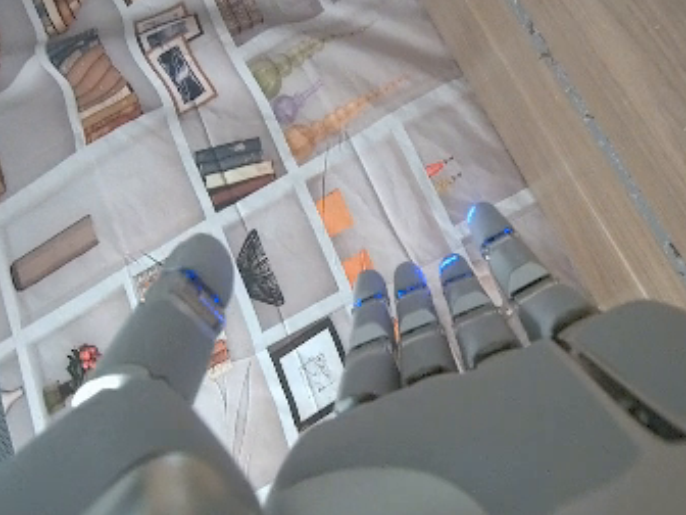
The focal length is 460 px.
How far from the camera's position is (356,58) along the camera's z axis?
68.3cm

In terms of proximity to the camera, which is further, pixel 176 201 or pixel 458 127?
pixel 176 201

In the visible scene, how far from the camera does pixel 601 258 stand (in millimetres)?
442

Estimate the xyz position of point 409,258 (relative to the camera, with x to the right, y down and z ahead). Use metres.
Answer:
(0.092, 0.002, 0.608)

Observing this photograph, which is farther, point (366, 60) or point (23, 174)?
point (23, 174)

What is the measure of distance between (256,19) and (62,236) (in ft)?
1.429

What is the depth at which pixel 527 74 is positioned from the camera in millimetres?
405

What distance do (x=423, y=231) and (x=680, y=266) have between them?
0.342m

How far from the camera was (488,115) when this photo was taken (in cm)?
60.2

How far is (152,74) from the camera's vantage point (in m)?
0.799

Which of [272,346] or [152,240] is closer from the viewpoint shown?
[272,346]

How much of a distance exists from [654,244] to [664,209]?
0.045 m

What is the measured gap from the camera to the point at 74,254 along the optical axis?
0.778m

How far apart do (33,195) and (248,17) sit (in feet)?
1.430

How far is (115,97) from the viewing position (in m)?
0.828

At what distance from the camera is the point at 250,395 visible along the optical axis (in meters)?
0.641

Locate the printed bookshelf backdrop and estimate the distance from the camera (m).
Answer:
(160,117), 0.782 m

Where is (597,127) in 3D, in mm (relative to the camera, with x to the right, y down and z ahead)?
(193, -90, 323)
